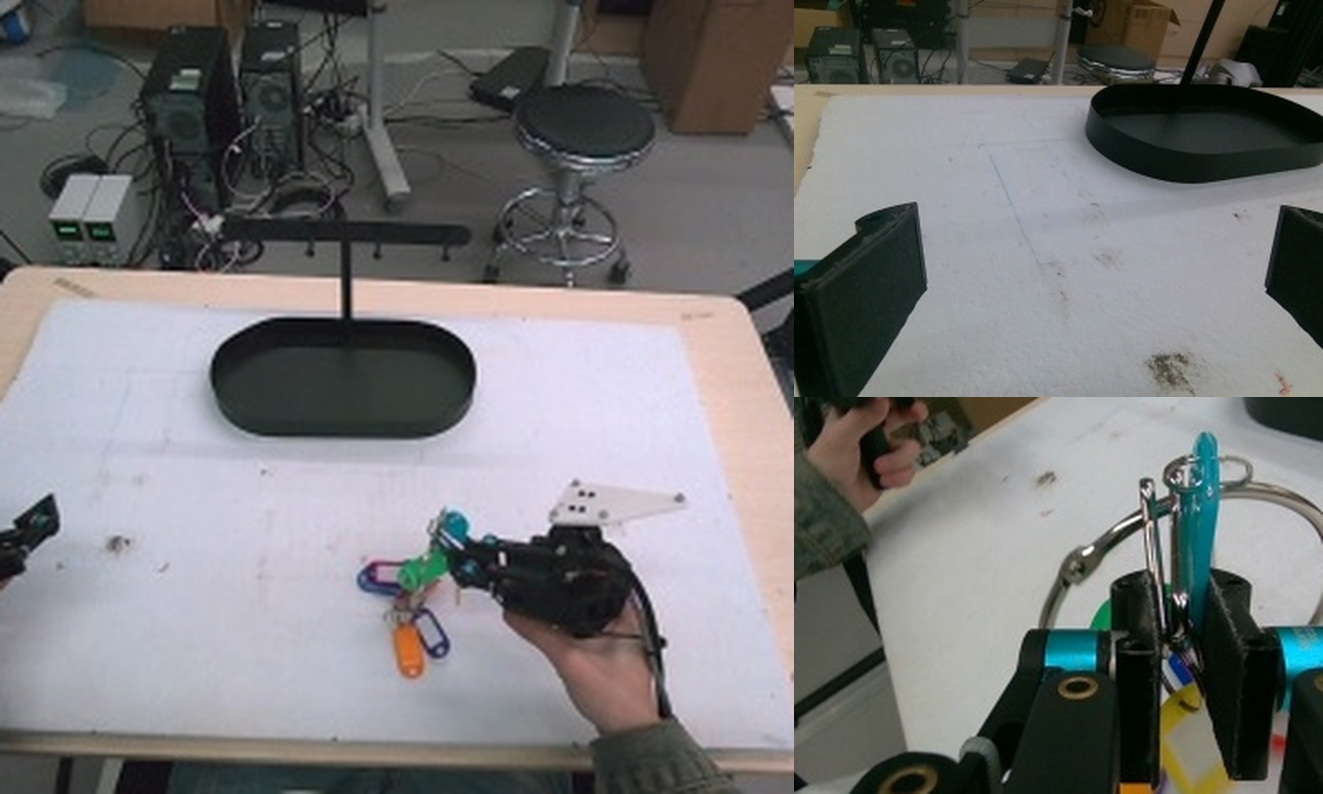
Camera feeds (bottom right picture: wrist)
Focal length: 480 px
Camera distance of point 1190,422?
0.380 m
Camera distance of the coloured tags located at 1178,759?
0.177 m
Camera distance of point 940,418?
2.290 m
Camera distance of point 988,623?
0.308 m
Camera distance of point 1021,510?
0.395 m
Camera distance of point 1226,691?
0.082 m
